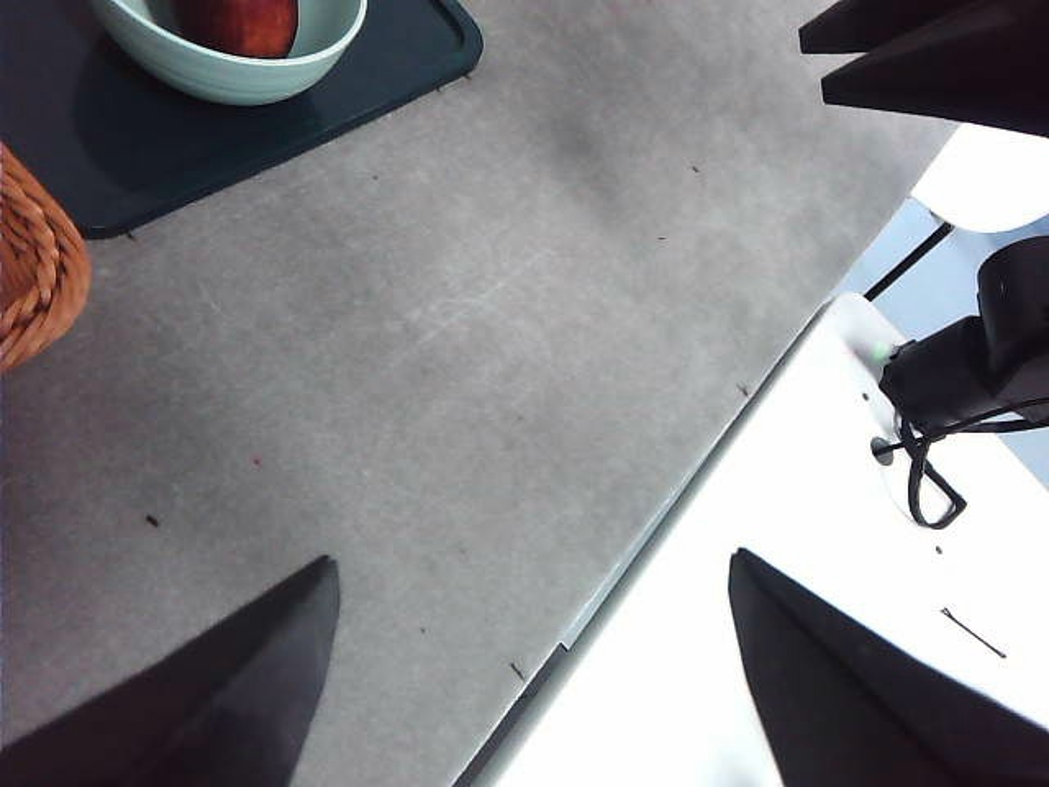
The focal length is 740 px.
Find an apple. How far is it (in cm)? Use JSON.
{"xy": [253, 28], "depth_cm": 32.8}
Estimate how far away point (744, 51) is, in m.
0.585
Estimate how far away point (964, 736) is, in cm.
7.1
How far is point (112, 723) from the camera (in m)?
0.075
